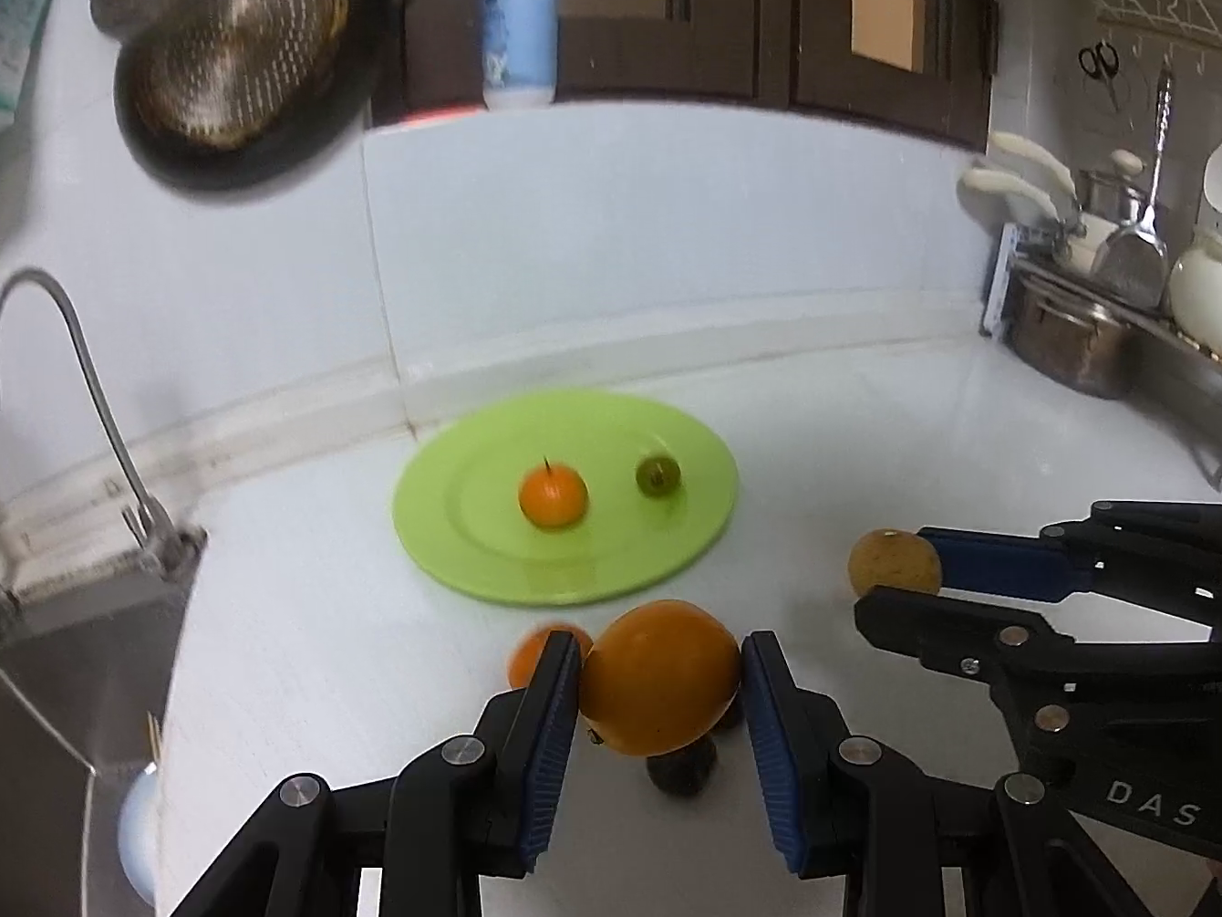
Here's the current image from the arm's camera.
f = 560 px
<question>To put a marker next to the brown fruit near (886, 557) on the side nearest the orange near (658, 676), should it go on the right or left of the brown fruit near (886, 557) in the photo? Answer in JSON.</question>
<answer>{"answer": "left"}</answer>
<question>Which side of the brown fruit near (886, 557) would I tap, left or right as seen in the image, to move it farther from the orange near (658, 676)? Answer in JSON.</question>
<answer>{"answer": "left"}</answer>
